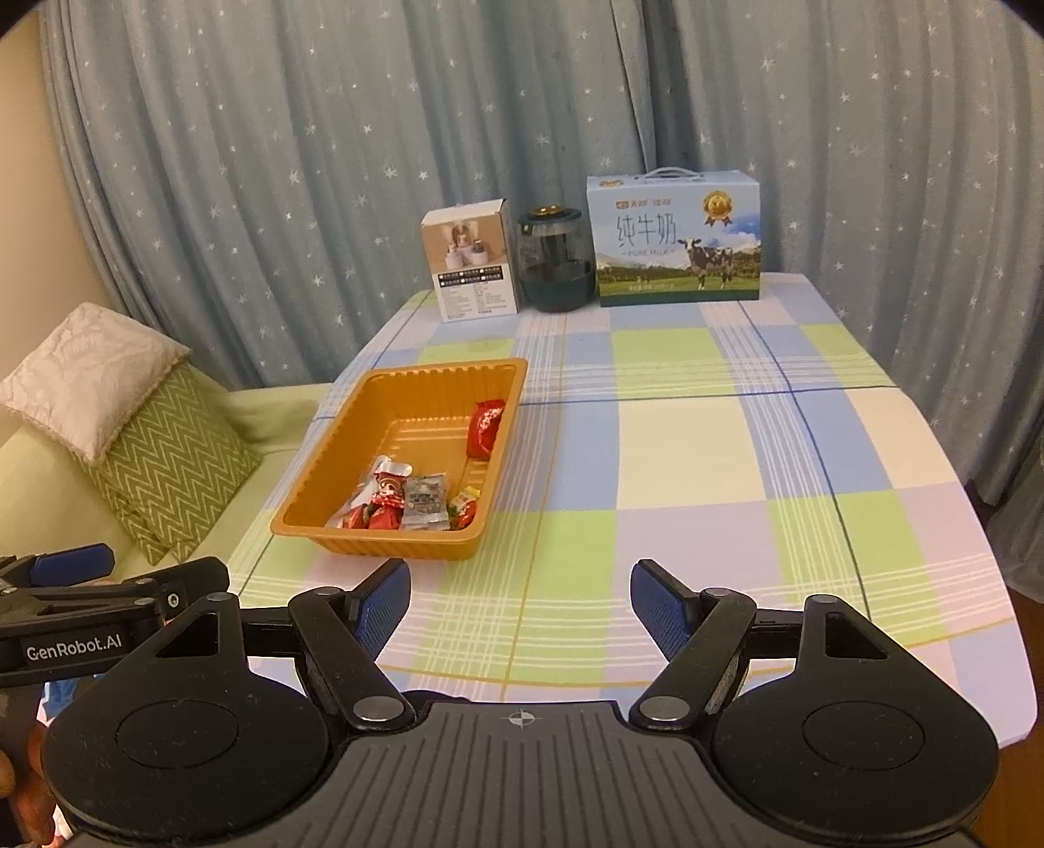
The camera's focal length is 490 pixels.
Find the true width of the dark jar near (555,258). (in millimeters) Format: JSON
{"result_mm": 114}

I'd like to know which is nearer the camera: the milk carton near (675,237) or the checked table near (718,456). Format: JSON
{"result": "checked table"}

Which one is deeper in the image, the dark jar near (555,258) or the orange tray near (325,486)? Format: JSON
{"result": "dark jar"}

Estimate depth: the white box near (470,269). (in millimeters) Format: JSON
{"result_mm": 763}

